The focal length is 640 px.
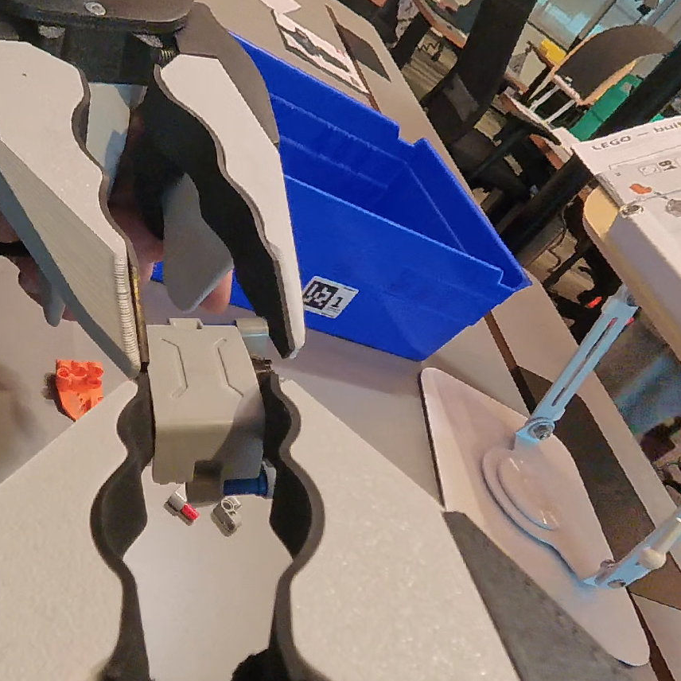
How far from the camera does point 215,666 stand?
24.6 cm

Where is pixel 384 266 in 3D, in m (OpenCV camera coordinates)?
(0.023, -0.046, 0.468)

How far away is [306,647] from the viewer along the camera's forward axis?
6.9 centimetres

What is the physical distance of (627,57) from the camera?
10.398ft

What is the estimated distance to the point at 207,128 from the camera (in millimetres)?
183

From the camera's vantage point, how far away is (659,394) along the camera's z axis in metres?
2.36

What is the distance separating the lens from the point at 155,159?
0.20 meters

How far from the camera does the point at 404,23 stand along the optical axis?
5.42 meters

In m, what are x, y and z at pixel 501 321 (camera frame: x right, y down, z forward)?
(0.163, -0.011, 0.764)

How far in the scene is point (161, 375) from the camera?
0.446 ft

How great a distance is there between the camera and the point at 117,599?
7.0 cm
